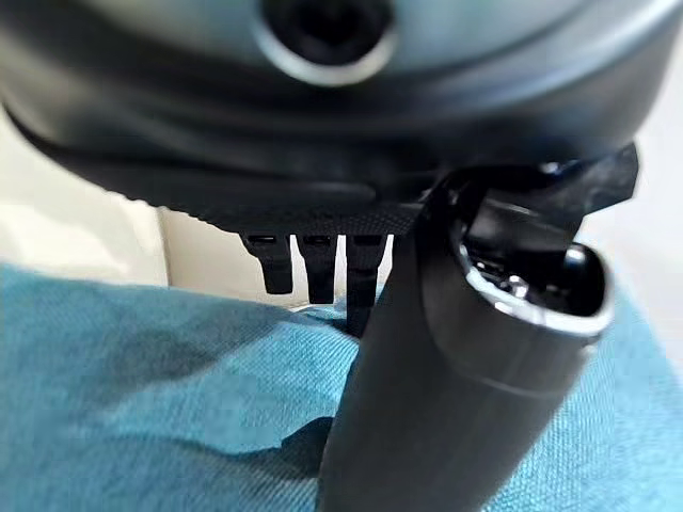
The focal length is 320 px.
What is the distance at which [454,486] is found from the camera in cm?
9.0

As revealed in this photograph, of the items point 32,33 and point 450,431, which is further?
point 450,431

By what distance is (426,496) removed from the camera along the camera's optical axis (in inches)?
3.64

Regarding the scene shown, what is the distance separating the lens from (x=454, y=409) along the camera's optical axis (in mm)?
75

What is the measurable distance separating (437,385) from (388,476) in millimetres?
39

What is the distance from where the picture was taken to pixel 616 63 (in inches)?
1.79

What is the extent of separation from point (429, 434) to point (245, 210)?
0.228 feet

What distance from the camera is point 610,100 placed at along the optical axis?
0.050m

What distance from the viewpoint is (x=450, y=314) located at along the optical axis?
0.225 feet

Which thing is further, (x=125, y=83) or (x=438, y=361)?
(x=438, y=361)

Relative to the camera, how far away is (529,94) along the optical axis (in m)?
0.049

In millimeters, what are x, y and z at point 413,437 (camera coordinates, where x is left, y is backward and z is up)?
(-15, -84, -44)

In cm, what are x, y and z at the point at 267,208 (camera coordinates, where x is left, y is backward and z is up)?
(1.9, -6.7, 1.2)

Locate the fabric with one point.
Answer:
(160, 396)

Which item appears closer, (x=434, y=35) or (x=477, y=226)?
(x=434, y=35)

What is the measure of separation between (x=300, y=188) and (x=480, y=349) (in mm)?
48

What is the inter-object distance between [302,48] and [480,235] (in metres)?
0.051

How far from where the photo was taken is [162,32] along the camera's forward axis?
4.2 centimetres
